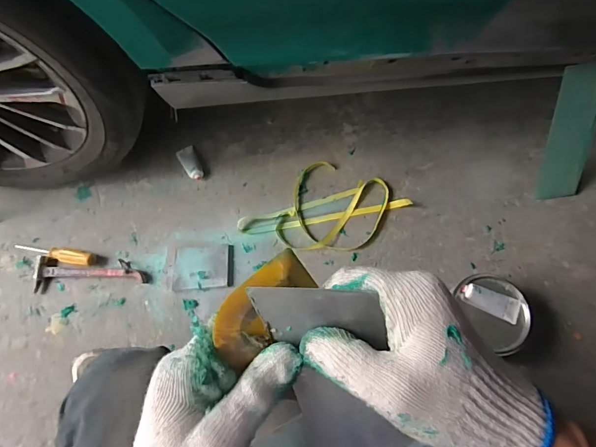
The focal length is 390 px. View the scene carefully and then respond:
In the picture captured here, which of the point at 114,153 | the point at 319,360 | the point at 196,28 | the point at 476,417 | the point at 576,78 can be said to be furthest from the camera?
the point at 114,153

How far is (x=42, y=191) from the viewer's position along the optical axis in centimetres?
96.0

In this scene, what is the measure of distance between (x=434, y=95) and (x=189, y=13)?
0.64 meters

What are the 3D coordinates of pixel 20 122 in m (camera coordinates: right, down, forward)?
(-0.536, -0.198, 0.783)

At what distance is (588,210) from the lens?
0.84m

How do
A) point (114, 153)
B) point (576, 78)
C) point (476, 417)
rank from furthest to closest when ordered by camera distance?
point (114, 153)
point (576, 78)
point (476, 417)

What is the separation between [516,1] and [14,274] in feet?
3.61

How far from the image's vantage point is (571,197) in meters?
0.86

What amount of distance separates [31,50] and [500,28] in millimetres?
740

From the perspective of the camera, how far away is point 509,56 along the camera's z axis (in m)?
0.66

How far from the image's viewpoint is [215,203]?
3.049ft

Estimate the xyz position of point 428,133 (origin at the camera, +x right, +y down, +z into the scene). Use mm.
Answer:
(325, -223, 928)

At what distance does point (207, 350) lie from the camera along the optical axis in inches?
8.61

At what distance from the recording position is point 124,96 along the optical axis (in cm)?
72.7

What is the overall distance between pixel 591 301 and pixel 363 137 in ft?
2.02

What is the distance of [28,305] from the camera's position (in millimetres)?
859

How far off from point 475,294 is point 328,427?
1.846 ft

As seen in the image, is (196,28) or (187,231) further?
(187,231)

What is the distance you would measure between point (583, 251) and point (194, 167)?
0.90 m

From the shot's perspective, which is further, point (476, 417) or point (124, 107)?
point (124, 107)

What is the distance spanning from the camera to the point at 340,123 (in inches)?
39.17

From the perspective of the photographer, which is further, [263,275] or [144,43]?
[144,43]

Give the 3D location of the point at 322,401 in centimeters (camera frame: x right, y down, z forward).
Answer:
(1.5, 10.6, 23.6)
